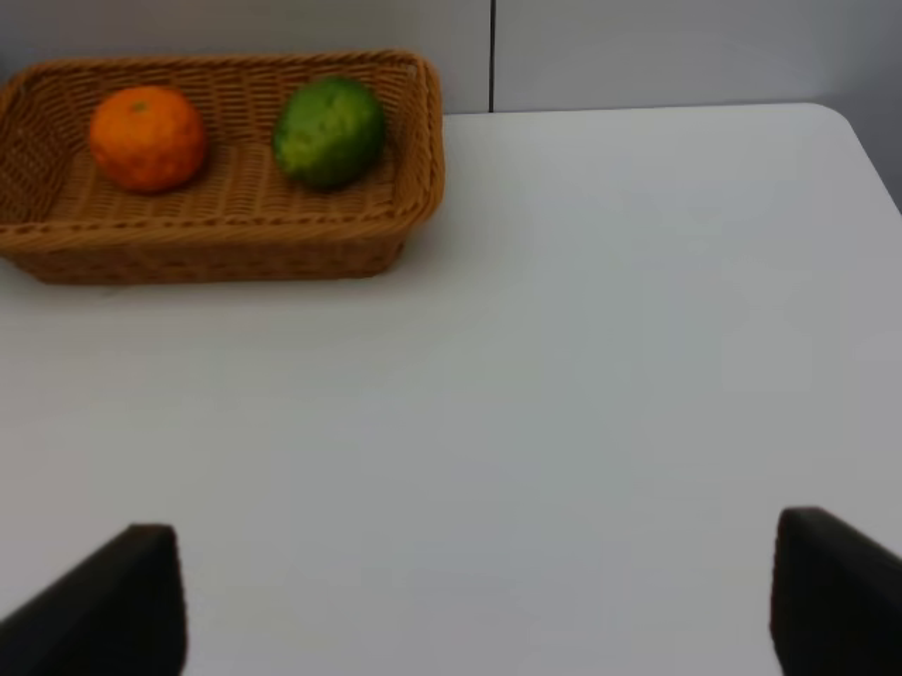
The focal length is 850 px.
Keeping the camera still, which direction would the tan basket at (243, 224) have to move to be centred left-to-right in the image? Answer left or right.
right

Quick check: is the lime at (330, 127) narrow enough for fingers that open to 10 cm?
yes

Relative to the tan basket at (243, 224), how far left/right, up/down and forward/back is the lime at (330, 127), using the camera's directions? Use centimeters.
4.1 cm to the right, 7.3 cm up and 6.8 cm forward

